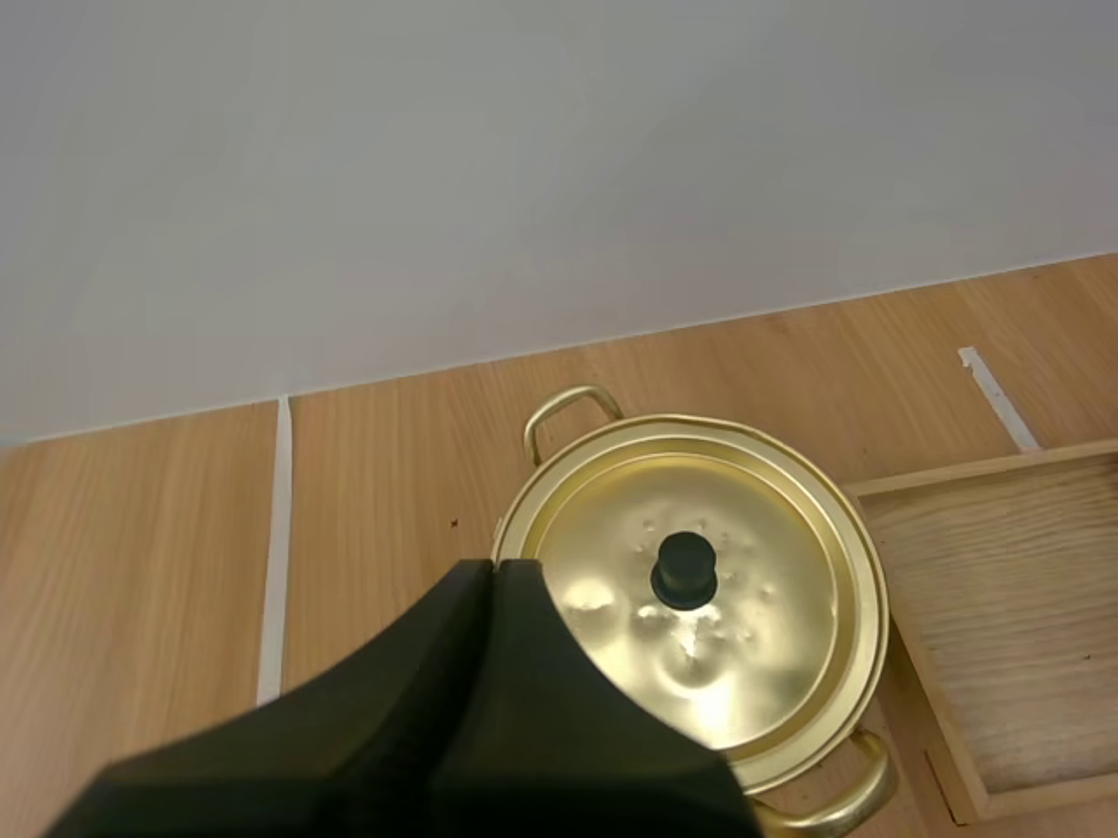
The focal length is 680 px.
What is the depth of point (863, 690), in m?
0.264
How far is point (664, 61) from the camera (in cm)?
30.8
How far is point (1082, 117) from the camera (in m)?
0.376
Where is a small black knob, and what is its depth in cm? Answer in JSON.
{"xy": [685, 580], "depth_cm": 26.7}
